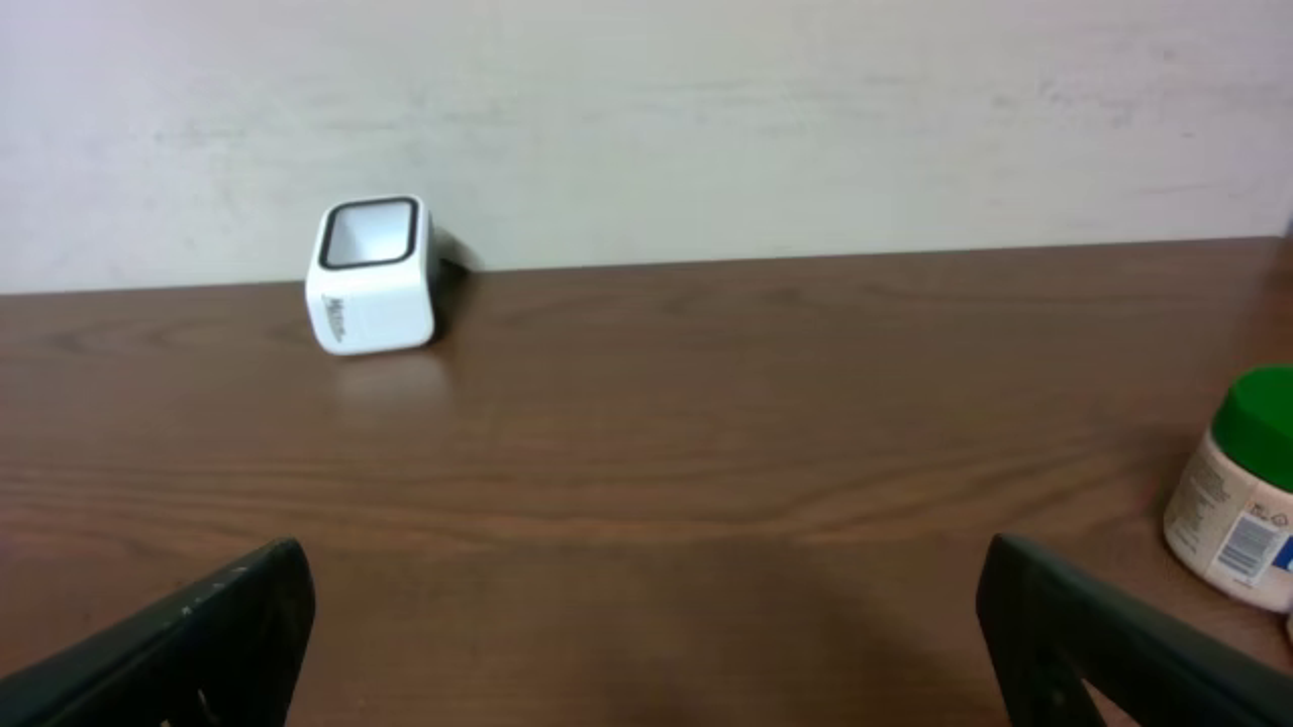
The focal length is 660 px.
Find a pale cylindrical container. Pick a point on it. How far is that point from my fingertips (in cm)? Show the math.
Where the fingertips would meet: pixel (639, 601), depth ≈ 9.5 cm
Pale cylindrical container: pixel (1227, 515), depth ≈ 26.3 cm
Ahead = object depth - fingertip depth = 26.3 - 9.5 = 16.8 cm
Right of the fingertips ≈ 23.8 cm
Down from the fingertips ≈ 2.8 cm
Distance = √(ahead² + right² + down²) = √(16.8² + 23.8² + 2.8²) = 29.3 cm
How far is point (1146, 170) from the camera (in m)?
0.564
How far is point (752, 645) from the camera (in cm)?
26.8
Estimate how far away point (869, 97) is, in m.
0.541
